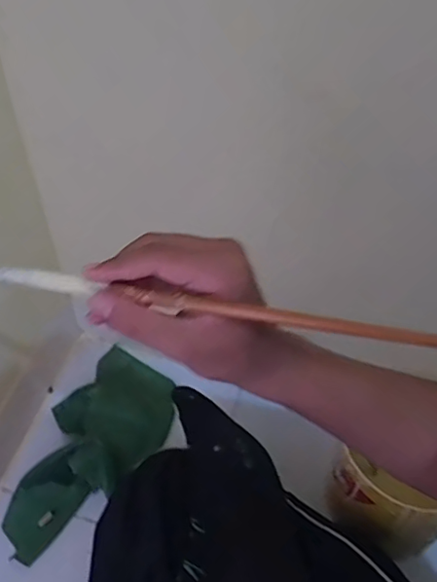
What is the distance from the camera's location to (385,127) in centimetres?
56.1

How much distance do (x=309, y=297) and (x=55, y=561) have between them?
463mm

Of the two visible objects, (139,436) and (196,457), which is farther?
(139,436)

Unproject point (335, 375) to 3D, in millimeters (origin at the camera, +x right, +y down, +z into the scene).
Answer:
(76, 55, 374)

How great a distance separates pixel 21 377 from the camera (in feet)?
2.372

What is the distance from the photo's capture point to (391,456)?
428 mm

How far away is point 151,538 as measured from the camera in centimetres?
55.0

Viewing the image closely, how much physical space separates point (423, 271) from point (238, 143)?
0.861ft

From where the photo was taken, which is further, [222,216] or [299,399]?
[222,216]

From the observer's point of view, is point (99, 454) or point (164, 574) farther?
point (99, 454)

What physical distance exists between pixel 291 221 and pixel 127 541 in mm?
419

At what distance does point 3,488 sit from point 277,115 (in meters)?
0.583

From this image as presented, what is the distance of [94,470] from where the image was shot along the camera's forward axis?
70.0cm

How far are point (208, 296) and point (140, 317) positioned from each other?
0.146 ft

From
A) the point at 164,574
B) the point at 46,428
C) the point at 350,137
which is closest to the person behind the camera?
the point at 164,574

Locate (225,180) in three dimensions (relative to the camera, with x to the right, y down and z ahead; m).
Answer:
(0.008, -0.142, 0.732)

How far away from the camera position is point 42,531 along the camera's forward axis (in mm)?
686

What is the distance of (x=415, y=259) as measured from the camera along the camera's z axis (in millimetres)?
662

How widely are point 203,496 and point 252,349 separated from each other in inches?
9.90

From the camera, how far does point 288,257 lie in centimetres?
76.2

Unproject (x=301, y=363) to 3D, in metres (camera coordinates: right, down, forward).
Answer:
(0.052, 0.046, 0.363)

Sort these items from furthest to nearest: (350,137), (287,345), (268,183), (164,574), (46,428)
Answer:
(46,428)
(268,183)
(350,137)
(164,574)
(287,345)

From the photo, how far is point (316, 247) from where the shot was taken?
733 millimetres
